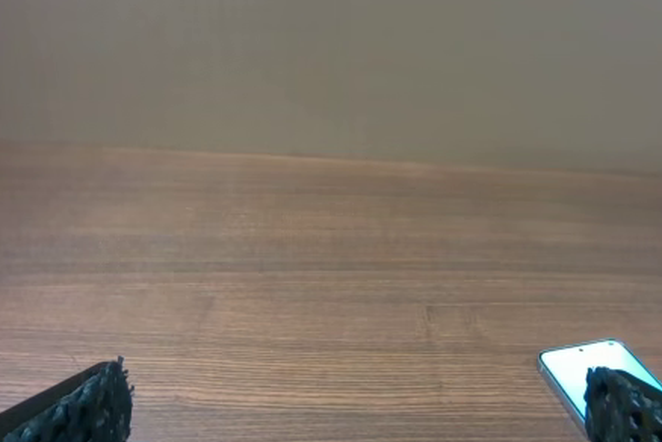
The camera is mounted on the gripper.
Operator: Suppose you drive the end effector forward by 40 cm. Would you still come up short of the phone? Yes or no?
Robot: No.
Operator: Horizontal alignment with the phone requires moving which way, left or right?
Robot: Right.
